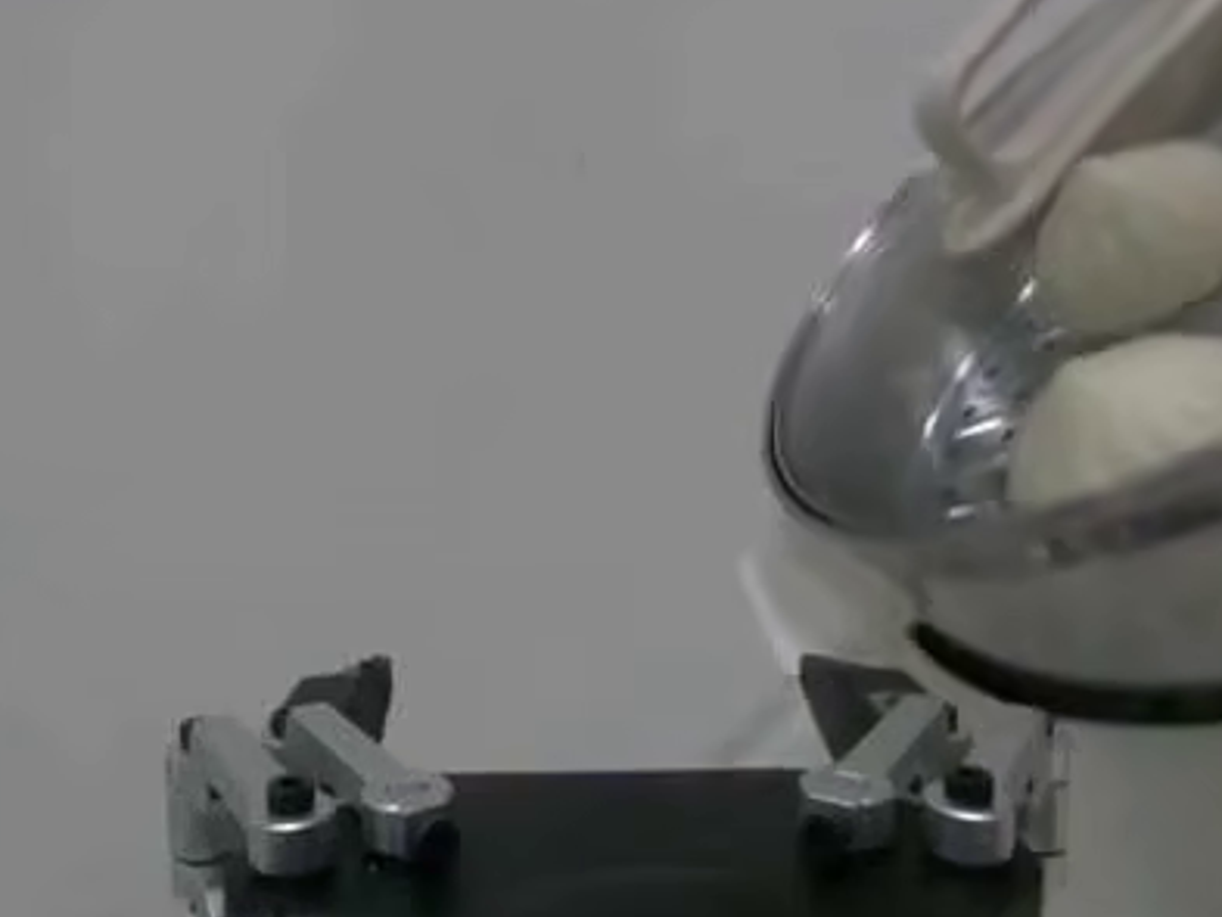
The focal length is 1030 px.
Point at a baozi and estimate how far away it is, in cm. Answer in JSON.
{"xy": [1152, 225], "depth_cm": 33.7}
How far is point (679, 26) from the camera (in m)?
0.552
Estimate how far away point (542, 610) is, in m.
0.615
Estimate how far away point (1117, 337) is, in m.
0.360
